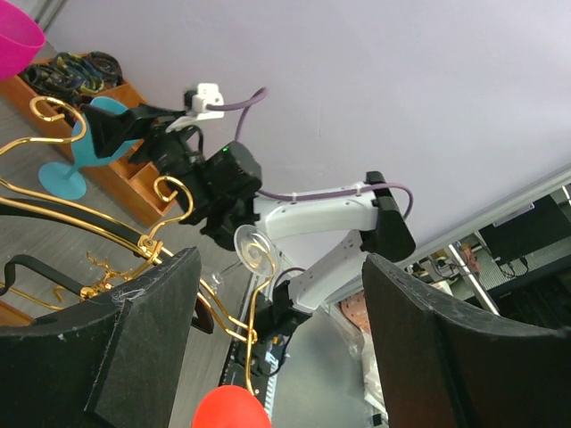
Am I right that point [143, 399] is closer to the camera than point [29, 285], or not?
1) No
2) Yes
2
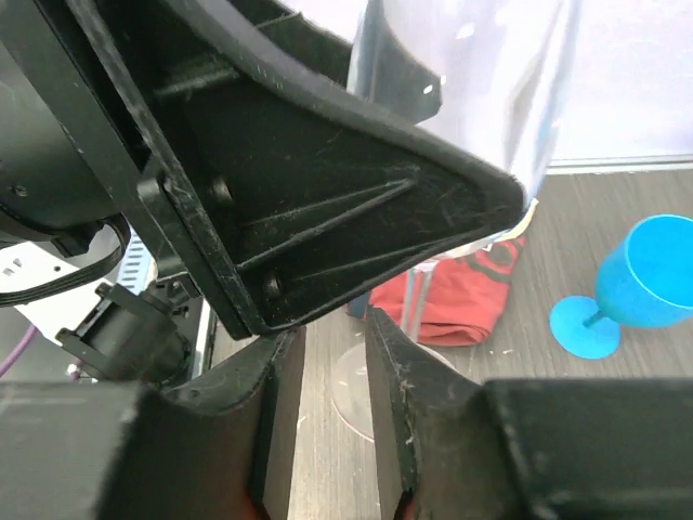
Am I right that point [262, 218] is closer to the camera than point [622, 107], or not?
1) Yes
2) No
1
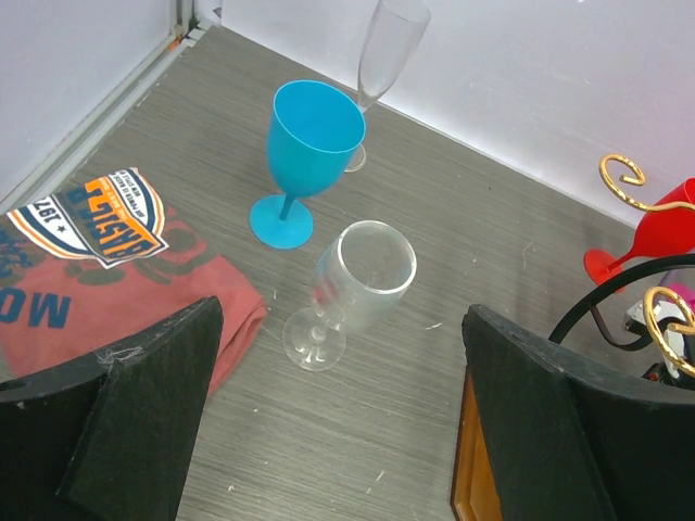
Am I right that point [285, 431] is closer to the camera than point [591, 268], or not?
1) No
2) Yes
2
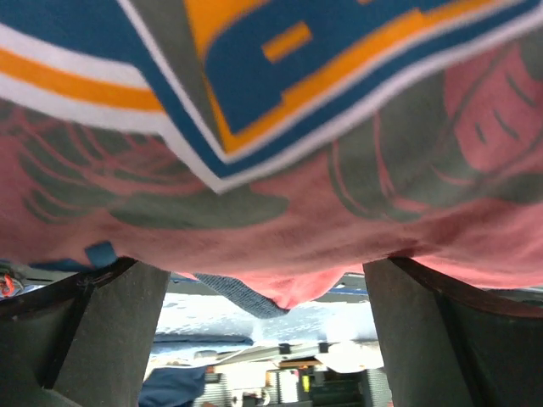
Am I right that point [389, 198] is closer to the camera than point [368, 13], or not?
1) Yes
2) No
2
